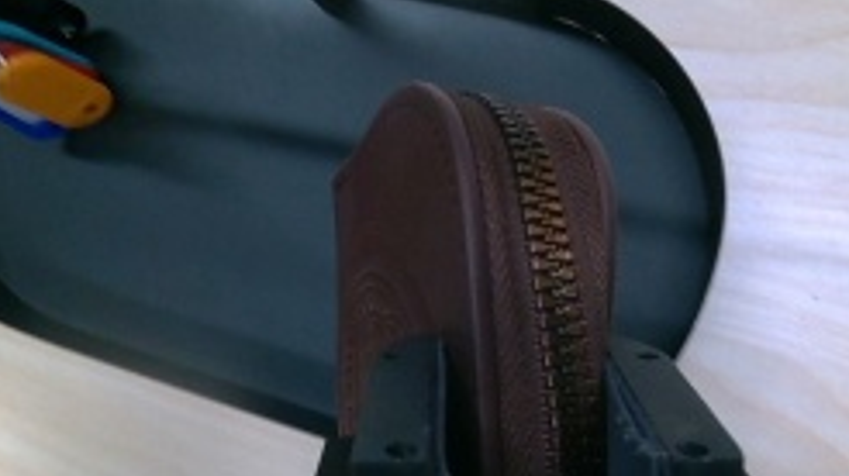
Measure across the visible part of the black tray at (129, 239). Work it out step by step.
Actual size: about 14.8 cm
Opposite edges: (293, 421), (310, 0)
Size in the image = sqrt((310 - 293)^2 + (421 - 0)^2) = 421 px
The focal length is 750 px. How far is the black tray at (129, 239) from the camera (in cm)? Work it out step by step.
Depth = focal length * actual size / size in the image = 750 * 14.8 / 421 = 26.4 cm
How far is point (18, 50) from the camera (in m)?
0.237
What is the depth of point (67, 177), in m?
0.285
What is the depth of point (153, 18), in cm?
27.5
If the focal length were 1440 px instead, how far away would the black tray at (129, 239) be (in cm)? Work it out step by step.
Depth = focal length * actual size / size in the image = 1440 * 14.8 / 421 = 50.6 cm
